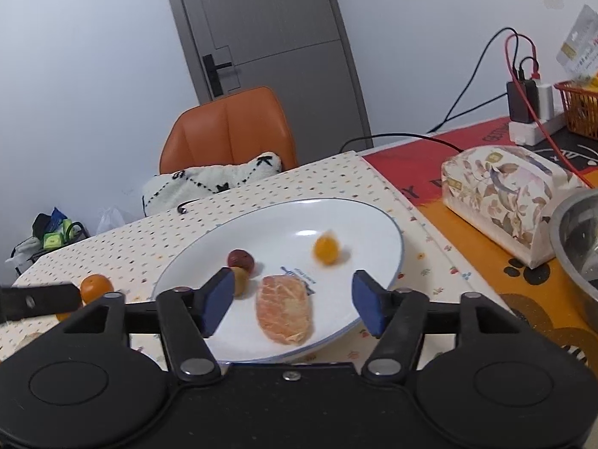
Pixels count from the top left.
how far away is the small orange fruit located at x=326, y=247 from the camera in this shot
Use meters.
~0.27 meters

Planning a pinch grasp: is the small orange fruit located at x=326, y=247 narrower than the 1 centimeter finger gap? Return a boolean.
false

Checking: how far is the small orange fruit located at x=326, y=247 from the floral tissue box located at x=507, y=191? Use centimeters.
~16 centimeters

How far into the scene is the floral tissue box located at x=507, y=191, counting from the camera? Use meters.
~0.21 meters

